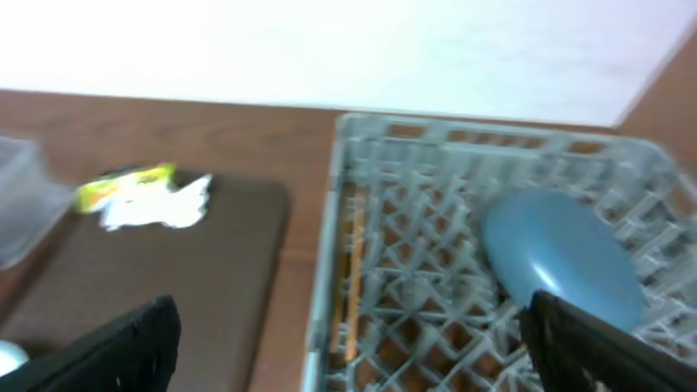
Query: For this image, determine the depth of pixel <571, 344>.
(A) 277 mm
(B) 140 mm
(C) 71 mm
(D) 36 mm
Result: C
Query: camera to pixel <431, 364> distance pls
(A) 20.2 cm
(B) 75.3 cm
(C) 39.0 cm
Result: C
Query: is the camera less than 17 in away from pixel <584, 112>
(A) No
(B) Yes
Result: A
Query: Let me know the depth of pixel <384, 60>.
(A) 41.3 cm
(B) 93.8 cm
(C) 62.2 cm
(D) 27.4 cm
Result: C
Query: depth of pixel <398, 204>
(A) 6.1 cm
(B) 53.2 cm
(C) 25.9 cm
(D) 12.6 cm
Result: B
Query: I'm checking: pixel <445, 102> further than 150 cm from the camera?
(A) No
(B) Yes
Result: A
